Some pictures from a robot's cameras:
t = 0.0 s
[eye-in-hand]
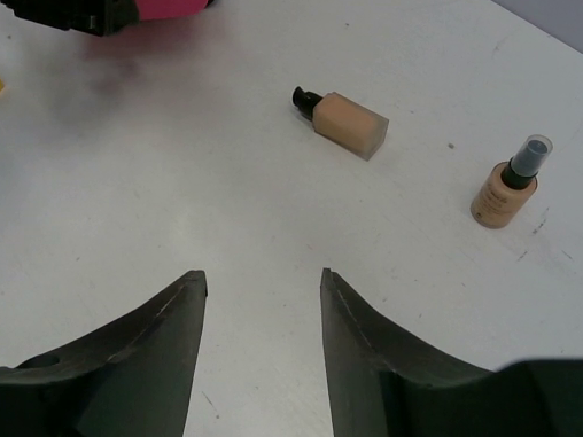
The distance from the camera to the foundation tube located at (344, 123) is 43.0 cm.
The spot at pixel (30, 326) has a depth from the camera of 35.7 cm.
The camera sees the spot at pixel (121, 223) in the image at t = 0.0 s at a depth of 40.7 cm.
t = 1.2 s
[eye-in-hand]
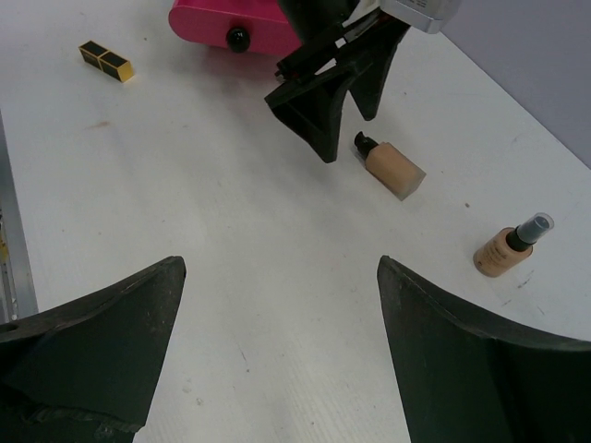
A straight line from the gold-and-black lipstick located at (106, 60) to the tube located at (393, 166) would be 41.1 cm long.
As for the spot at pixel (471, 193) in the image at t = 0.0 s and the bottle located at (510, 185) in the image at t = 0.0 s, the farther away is the spot at pixel (471, 193) in the image at t = 0.0 s.
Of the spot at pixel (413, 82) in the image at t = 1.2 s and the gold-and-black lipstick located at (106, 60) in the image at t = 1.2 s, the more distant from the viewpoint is the spot at pixel (413, 82) in the image at t = 1.2 s.
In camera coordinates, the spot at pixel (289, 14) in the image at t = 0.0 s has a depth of 55.5 cm.
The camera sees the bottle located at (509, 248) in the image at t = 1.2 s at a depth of 36.7 cm.
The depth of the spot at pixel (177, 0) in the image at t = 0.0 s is 46.2 cm.
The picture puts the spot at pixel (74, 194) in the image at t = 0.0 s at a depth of 42.2 cm.
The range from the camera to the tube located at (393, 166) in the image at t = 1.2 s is 43.6 cm.
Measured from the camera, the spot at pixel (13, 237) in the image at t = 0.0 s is 39.9 cm away.
